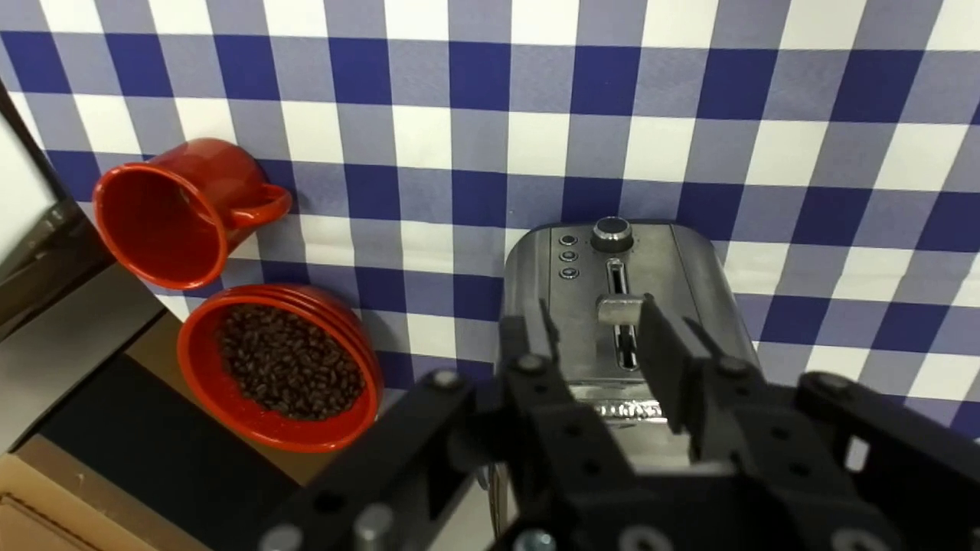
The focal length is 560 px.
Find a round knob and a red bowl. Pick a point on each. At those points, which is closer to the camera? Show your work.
Round knob: at (610, 230), depth ≈ 35.7 cm
Red bowl: at (311, 437), depth ≈ 48.5 cm
Depths: 35.7 < 48.5
Closer to the camera: round knob
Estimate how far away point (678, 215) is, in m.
0.40
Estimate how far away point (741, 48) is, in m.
0.34
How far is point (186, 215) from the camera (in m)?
0.43
